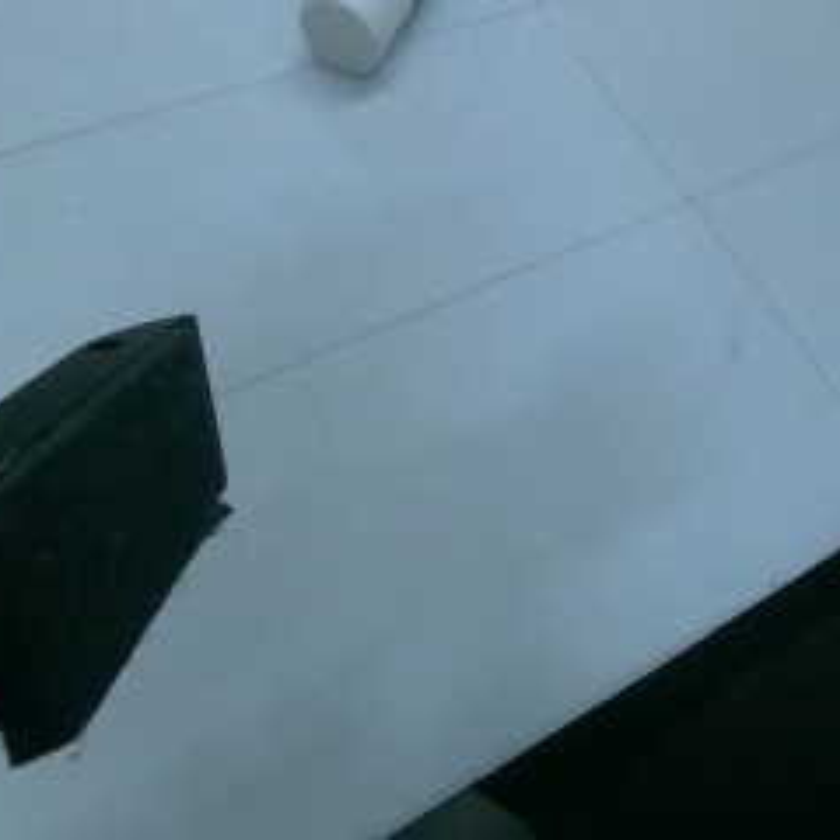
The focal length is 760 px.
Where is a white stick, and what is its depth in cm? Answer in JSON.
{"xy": [337, 43], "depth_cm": 22.4}
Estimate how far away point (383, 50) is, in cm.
22.6
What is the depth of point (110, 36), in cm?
22.6
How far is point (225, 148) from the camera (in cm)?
21.6
